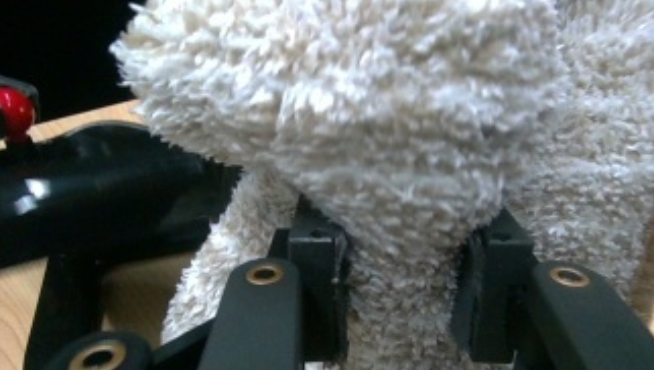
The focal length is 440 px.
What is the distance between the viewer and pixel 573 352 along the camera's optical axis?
0.06m

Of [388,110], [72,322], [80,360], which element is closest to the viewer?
[80,360]

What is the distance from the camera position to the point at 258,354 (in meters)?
0.06

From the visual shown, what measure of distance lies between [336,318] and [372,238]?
1.6 centimetres

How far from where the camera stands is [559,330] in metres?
0.06

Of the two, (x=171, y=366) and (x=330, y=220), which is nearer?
(x=171, y=366)

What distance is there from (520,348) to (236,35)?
0.07 m

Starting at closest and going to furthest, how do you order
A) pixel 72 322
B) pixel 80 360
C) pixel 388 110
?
pixel 80 360, pixel 388 110, pixel 72 322

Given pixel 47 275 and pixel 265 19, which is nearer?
pixel 265 19

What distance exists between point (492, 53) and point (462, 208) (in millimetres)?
28

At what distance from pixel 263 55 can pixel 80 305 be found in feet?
1.08

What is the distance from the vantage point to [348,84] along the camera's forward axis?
78mm

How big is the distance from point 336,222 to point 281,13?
0.04 metres

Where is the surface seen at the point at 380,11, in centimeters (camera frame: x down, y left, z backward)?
(-3.0, -0.9, -7.6)

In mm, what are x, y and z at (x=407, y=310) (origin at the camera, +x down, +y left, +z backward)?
(26, -17, -91)

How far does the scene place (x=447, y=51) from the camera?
0.08 meters

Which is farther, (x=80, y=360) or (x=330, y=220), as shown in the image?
(x=330, y=220)

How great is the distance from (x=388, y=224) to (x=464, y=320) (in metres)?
0.02

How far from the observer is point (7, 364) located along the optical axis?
30.6 cm

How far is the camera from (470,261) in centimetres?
8.3

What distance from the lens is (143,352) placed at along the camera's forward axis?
58mm

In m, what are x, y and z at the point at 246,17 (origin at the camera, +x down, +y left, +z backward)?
(-0.030, 0.014, -0.081)

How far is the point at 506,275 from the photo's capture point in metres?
0.08
